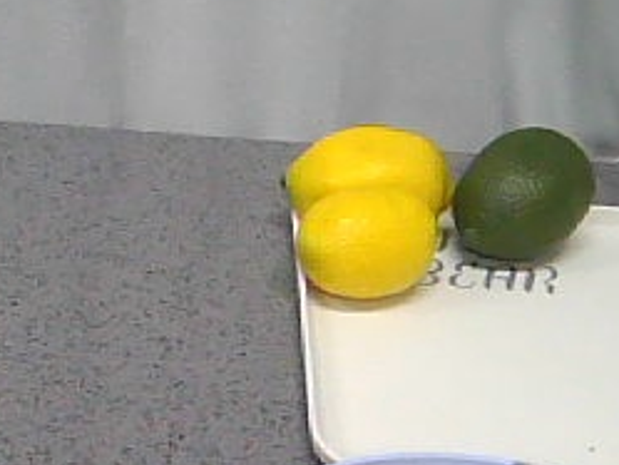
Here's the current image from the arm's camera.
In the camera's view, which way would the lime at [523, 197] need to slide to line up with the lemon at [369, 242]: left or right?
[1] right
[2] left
2
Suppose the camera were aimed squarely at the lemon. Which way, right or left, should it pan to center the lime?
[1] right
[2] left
1
